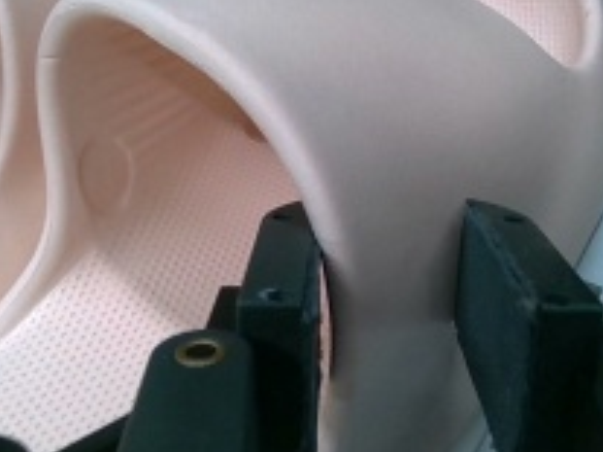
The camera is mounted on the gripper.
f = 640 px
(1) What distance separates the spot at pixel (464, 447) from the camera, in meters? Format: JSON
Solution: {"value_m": 0.120}
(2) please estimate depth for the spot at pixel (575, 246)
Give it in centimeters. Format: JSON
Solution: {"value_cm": 14.5}
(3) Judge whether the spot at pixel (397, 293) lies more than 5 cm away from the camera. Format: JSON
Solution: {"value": true}
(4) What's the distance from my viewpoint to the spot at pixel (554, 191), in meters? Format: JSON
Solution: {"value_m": 0.133}
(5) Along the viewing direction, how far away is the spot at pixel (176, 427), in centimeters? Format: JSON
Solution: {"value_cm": 5.7}
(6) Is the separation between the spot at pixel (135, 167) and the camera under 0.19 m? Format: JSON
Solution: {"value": true}
